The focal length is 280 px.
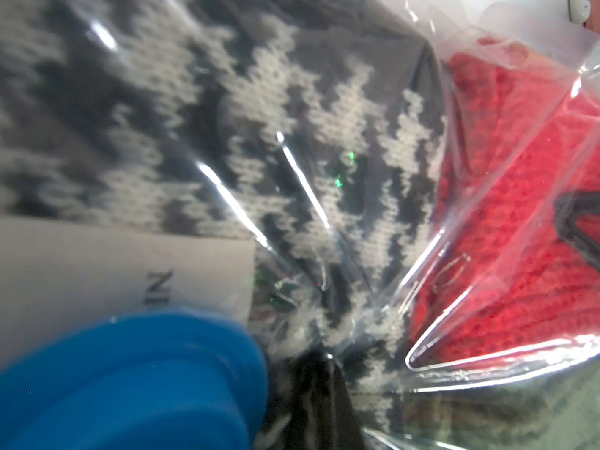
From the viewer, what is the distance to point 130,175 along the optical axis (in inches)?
2.26

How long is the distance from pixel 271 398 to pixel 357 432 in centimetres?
2.7

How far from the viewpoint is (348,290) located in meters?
0.09

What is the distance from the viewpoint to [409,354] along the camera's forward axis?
10.2cm

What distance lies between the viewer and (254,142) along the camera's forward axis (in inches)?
2.51

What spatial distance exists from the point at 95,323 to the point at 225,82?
2.16 inches

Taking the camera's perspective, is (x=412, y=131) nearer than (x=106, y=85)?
No

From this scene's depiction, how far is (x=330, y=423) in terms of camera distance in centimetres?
7.1

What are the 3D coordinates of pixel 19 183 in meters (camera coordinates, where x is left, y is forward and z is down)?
(0.049, 0.054, -0.007)

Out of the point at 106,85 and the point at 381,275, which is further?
the point at 381,275

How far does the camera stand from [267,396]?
0.08 metres

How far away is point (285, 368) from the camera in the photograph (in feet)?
0.28

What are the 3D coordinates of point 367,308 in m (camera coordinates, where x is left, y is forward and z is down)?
(-0.023, 0.093, 0.025)

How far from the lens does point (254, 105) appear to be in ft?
0.20

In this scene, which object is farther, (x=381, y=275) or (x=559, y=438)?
(x=559, y=438)

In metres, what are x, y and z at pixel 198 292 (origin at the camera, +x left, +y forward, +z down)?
(0.024, 0.071, 0.015)

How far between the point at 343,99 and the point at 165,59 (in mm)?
38

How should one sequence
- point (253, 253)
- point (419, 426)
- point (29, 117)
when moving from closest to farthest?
1. point (29, 117)
2. point (253, 253)
3. point (419, 426)

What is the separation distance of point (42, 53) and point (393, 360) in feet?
0.38

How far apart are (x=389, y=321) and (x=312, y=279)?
0.113 ft

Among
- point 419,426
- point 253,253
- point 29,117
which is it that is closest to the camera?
point 29,117

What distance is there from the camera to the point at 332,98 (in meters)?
0.07
